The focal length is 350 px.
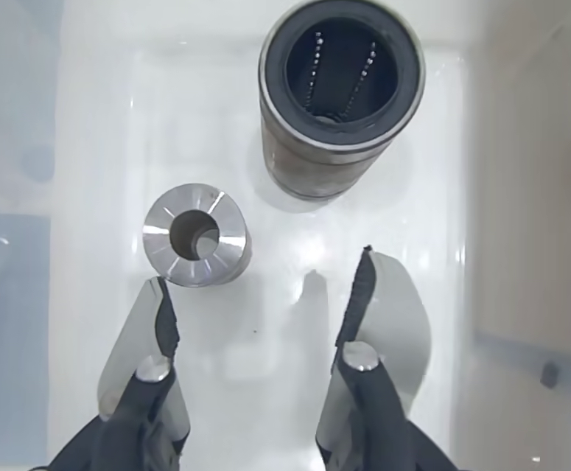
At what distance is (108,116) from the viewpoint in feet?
0.594

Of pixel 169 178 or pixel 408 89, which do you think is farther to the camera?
pixel 169 178

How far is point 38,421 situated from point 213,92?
0.190 metres

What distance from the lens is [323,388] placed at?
0.560 ft

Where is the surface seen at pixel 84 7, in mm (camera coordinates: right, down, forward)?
(-96, -109, 169)

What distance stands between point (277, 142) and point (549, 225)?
0.343 ft

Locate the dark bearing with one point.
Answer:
(340, 103)

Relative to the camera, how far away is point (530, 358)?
13.2 centimetres

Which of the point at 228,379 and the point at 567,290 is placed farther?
the point at 228,379

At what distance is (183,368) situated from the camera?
6.67 inches

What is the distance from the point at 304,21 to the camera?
0.116 metres

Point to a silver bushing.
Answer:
(196,246)

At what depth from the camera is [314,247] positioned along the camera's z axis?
17.8 centimetres

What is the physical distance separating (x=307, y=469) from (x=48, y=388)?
0.456 ft

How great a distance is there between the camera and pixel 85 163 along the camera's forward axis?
0.178 metres

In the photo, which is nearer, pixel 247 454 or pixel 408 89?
pixel 408 89

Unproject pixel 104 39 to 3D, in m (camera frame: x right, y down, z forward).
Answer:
(-0.093, -0.101, 0.184)

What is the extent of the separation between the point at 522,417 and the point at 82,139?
9.35 inches

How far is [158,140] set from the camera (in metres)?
0.181
